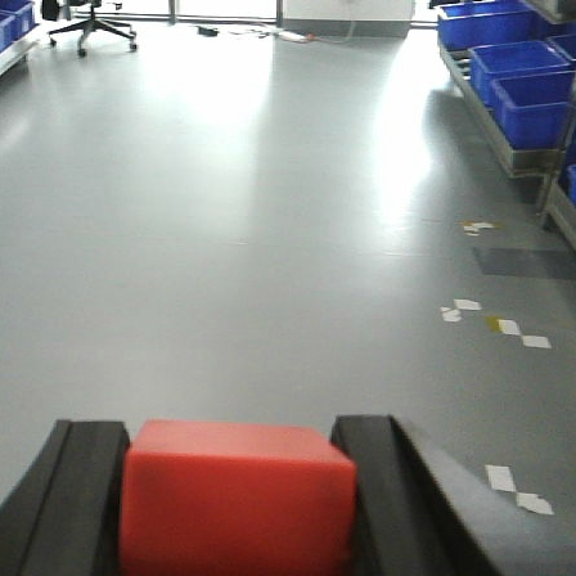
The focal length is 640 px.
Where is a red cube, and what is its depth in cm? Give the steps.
Pixel: (237, 511)
Edges: (121, 518), (351, 522)
Size in the image = sqrt((351 - 121)^2 + (522 - 518)^2) = 230 px
Actual size ≈ 3.4 cm
Distance = focal length * actual size / size in the image = 640 * 3.4 / 230 = 9.5 cm
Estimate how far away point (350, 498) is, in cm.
9.5
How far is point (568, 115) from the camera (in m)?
2.035
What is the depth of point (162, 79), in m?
3.466
